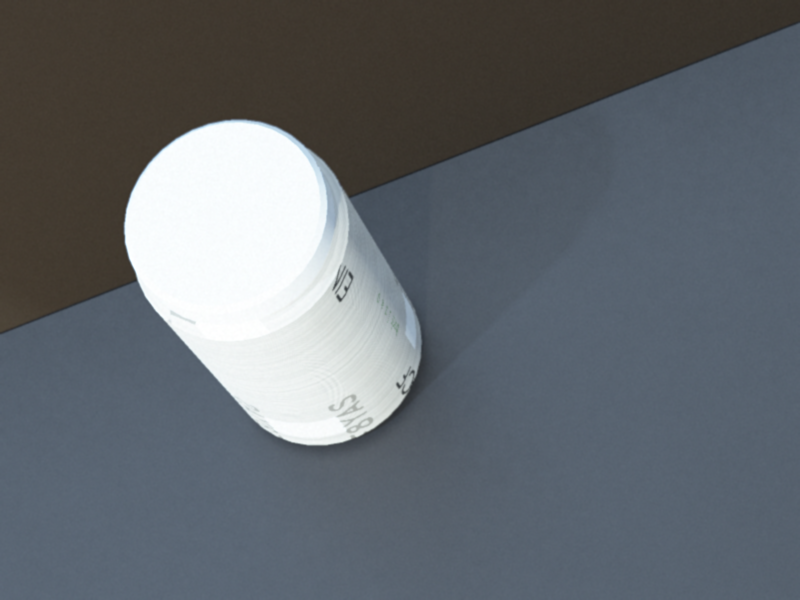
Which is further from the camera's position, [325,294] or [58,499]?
[58,499]

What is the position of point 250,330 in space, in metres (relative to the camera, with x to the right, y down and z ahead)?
(-0.052, 0.011, 0.786)

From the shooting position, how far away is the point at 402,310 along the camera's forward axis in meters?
0.872

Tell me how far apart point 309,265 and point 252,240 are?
2.2cm

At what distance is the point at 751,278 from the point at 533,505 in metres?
0.123

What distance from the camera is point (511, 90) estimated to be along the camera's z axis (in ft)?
5.162

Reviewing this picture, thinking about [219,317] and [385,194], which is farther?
[385,194]

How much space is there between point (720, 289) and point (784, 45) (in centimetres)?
10.8

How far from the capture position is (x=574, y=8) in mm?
1502

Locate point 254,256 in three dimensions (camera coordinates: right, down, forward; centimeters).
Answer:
(-5.0, -1.5, 77.6)

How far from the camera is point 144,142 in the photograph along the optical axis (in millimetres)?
1487

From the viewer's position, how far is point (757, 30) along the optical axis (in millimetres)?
1604

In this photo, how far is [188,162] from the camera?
0.795 metres

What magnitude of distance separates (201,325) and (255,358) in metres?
0.026

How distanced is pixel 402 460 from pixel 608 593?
0.098 metres

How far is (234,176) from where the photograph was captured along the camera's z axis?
788 millimetres

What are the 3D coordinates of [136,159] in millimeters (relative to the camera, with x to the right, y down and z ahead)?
(-174, -93, 1503)

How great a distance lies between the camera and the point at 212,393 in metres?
0.922

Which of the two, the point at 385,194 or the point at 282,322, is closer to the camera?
the point at 282,322

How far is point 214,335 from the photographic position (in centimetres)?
78.9

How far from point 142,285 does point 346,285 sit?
0.236 feet
